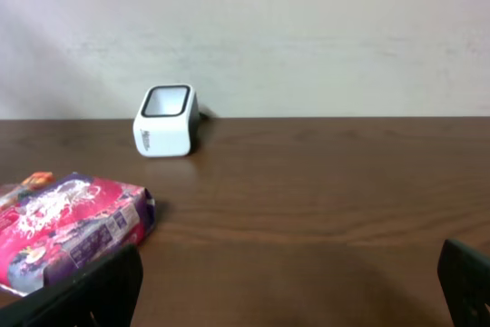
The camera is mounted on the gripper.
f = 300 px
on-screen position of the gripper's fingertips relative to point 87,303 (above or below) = Above
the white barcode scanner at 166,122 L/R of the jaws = Left
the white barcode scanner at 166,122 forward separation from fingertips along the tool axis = 0.367 m
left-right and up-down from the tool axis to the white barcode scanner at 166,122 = Left 0.188 m, down 0.061 m
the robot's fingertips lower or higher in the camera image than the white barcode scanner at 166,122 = Lower
